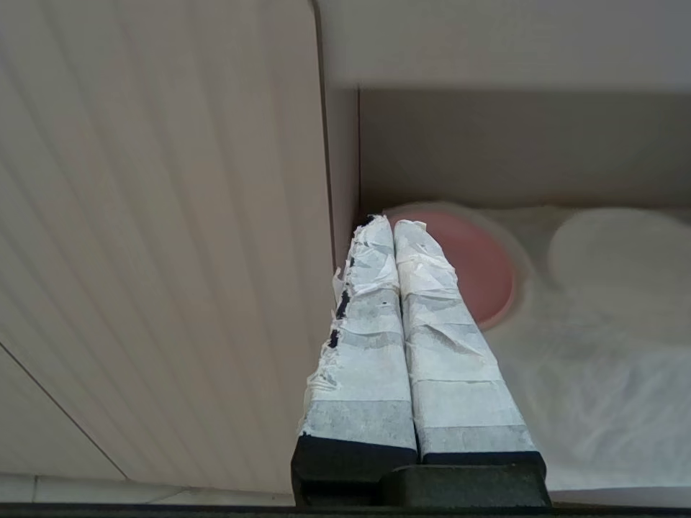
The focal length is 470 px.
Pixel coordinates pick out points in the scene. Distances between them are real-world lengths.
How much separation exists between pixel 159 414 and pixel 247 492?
0.311 metres

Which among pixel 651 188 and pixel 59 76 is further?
pixel 651 188

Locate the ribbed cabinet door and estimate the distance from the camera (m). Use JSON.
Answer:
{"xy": [109, 216], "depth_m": 0.416}

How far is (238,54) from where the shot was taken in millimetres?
306

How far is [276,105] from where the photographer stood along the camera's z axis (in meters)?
0.327

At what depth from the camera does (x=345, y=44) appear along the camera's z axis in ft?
1.027

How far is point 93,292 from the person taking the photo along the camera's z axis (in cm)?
49.2

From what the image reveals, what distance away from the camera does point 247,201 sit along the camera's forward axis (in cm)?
38.8

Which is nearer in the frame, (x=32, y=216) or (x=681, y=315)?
(x=32, y=216)

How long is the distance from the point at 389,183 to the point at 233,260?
43.2cm

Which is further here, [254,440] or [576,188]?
[576,188]

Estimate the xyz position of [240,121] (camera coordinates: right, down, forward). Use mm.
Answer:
(-75, -99, 339)

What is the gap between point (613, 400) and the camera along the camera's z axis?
0.578m

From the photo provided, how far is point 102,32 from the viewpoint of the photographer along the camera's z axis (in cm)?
30.6

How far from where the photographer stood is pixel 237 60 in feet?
1.014

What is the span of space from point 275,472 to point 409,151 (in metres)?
0.574

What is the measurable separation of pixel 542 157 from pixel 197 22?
0.606 meters

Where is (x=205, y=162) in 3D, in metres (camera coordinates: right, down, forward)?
(-0.108, -0.074, 0.367)
